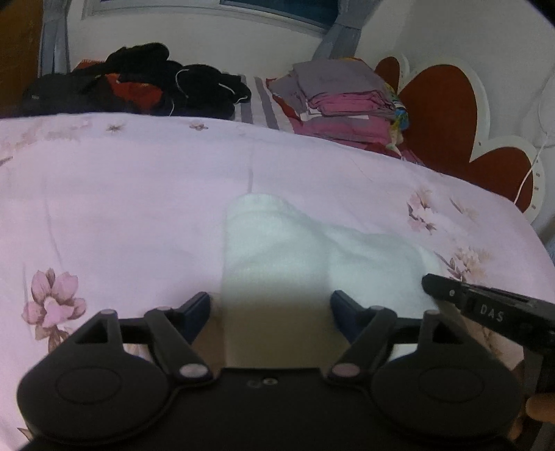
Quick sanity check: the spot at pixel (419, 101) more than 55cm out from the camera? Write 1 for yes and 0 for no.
1
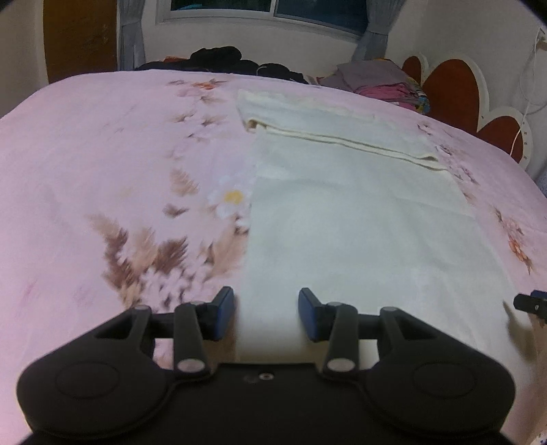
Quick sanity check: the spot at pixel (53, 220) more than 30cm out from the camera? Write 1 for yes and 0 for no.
0
